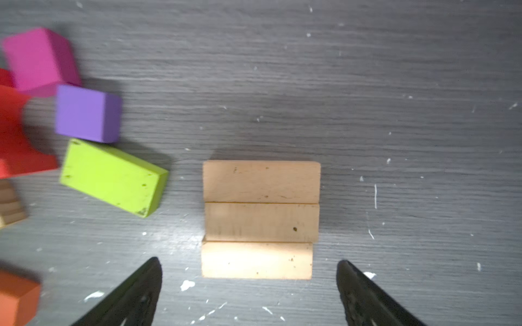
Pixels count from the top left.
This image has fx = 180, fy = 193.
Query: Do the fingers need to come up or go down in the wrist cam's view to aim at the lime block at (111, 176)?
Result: Direction: up.
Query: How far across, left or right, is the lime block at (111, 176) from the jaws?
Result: 8.7 centimeters left, approximately.
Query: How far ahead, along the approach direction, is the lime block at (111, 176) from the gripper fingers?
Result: Close to 4.1 centimeters.
